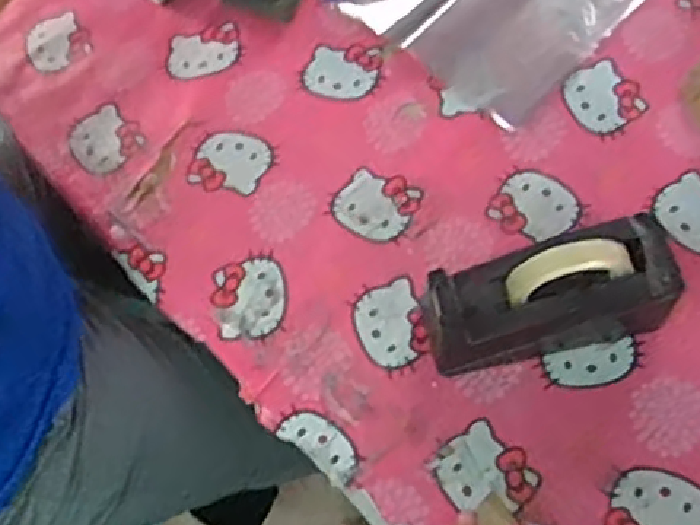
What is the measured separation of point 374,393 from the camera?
30.18 inches

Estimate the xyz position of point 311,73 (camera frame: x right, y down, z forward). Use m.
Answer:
(-0.043, -0.209, 0.930)

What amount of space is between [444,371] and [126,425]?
0.308 meters

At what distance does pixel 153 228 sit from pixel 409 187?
0.263 meters

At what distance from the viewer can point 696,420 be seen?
0.737 metres

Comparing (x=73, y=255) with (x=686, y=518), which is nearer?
(x=686, y=518)

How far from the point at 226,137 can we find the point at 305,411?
0.316 m

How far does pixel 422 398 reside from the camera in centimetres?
76.3

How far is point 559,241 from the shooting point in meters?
0.715

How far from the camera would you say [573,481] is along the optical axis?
72.1 centimetres

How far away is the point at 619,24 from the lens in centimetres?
91.2

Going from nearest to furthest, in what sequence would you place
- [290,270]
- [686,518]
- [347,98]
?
[686,518]
[290,270]
[347,98]

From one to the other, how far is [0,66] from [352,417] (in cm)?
59.6

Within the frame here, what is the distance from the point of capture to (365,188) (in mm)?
855

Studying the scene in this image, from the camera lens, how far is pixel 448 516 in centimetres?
71.9

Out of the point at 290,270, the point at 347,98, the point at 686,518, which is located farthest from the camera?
the point at 347,98

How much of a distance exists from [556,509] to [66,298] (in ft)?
1.590

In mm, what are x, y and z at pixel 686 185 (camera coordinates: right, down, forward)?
(330, -75, 826)

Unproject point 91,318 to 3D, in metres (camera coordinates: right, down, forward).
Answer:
(-0.258, 0.056, 0.845)

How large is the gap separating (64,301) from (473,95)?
464mm

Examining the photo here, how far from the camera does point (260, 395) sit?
0.772 metres

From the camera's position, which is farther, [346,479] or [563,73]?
[563,73]

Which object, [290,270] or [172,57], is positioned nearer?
[290,270]
